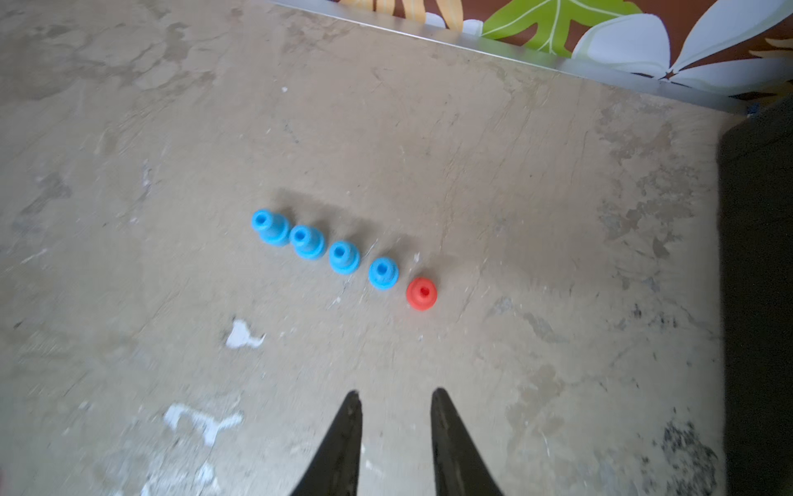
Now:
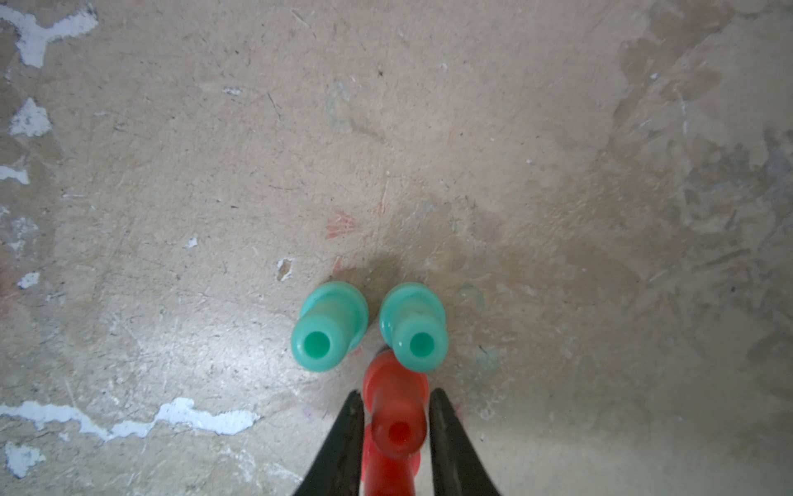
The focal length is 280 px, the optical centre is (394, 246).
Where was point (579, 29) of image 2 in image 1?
[483, 401]
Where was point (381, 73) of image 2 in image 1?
[381, 435]
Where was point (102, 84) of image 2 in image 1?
[241, 452]
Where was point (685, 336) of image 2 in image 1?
out of view
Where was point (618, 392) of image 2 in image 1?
out of view
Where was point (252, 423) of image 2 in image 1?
out of view
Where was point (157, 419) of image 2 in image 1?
out of view
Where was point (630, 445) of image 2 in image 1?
out of view
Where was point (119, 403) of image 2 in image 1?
out of view
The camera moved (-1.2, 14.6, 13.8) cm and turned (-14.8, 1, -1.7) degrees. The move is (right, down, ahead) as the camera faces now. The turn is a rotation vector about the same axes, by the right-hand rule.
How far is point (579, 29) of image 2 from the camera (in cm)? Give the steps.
In image 1: (483, 401)
Lens distortion: small, but non-square pixels can throw off triangulation
Estimated depth ≈ 12.0 cm
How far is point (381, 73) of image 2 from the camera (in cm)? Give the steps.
In image 1: (381, 435)
Lens distortion: small, but non-square pixels can throw off triangulation
Estimated depth ≈ 11.6 cm
